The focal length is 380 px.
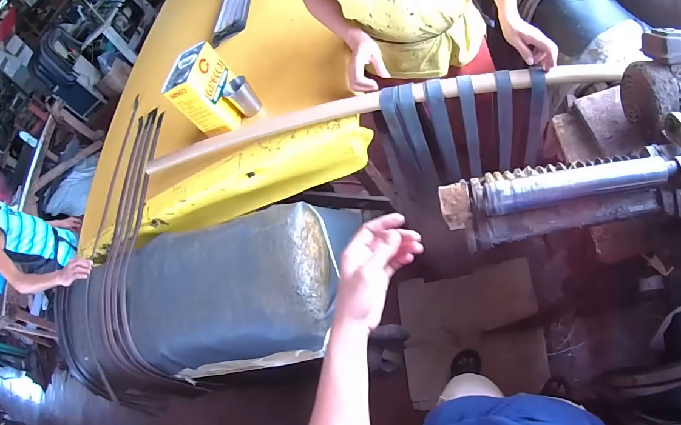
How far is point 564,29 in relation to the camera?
0.851 metres

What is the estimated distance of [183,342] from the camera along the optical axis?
34.47 inches

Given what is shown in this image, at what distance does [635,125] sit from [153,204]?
1.306m

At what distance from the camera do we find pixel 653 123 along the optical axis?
48.2 cm

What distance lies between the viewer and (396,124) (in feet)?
2.853

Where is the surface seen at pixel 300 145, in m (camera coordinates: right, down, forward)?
(-0.103, -0.162, 0.912)

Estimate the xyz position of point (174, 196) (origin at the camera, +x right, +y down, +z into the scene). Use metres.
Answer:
(-0.510, -0.051, 1.054)

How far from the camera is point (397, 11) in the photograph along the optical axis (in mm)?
776

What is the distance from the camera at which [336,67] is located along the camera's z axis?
1.017 meters

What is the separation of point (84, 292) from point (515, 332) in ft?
5.330

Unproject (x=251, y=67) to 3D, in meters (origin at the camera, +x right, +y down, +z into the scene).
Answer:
(-0.342, -0.512, 1.256)

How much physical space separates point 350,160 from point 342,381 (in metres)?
0.630

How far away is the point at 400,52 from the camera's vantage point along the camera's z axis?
37.35 inches

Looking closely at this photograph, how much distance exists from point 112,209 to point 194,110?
594mm

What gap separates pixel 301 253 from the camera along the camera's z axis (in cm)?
80.6

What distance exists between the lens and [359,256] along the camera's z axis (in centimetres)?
42.1
